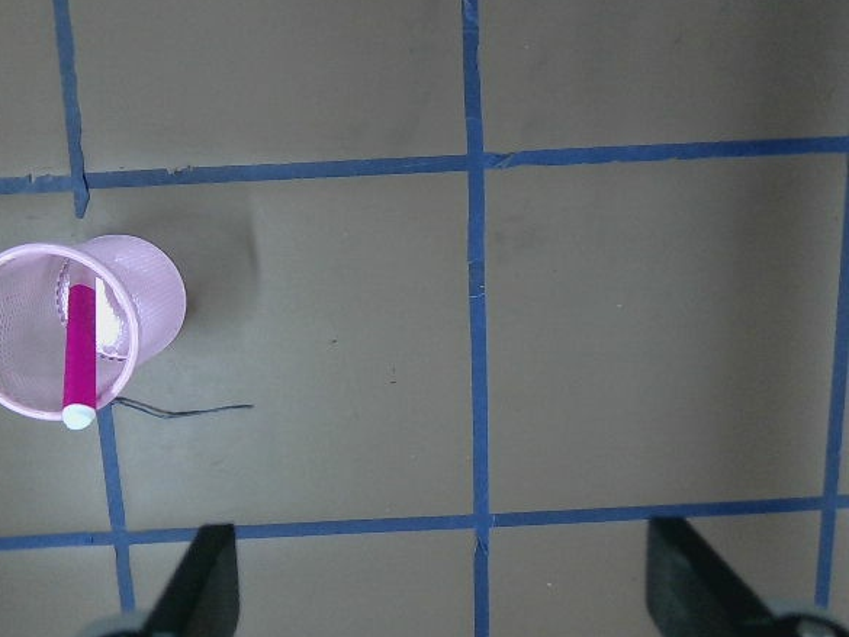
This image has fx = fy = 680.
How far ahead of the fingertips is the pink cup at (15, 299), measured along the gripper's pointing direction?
Estimated 21 cm.
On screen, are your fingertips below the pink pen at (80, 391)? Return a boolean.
True.
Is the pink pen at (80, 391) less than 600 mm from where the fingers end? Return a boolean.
True
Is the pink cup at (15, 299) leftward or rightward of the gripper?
Left, that's it.
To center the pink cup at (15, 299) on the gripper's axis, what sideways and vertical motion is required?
Shift 21 cm left and 3 cm up.
